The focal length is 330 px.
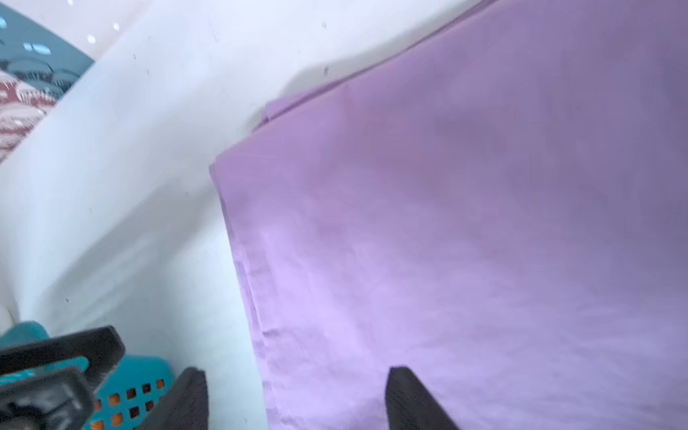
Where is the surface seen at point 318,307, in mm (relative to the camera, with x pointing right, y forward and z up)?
(-13, 166, -42)

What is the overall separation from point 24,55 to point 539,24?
1.647 feet

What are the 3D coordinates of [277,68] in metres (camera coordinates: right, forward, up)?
(-0.050, 0.239, 0.102)

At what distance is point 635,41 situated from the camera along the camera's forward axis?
0.135 meters

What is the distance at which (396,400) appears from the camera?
0.295 ft

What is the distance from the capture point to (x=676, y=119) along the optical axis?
130 mm

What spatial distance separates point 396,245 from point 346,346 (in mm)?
50

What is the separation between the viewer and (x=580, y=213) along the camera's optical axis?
0.142 meters

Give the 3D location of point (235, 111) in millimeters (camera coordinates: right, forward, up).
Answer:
(-86, 249, 77)

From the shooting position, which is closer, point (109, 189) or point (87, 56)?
point (109, 189)

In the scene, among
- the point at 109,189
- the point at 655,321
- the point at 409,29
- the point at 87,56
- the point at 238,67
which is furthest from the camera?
the point at 87,56

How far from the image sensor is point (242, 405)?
0.221 m

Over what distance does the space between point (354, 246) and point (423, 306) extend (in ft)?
0.128

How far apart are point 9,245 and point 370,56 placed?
49.1 centimetres

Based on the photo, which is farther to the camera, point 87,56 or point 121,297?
point 87,56

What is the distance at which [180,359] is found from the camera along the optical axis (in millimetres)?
244

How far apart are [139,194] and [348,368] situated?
239mm

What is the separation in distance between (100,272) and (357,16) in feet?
1.013

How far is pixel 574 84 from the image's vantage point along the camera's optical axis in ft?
0.466

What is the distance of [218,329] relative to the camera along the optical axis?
0.234 metres

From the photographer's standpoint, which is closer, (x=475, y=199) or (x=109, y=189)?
(x=475, y=199)

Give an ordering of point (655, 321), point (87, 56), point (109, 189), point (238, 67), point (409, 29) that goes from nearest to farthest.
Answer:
1. point (655, 321)
2. point (409, 29)
3. point (238, 67)
4. point (109, 189)
5. point (87, 56)

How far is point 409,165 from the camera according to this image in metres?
0.162
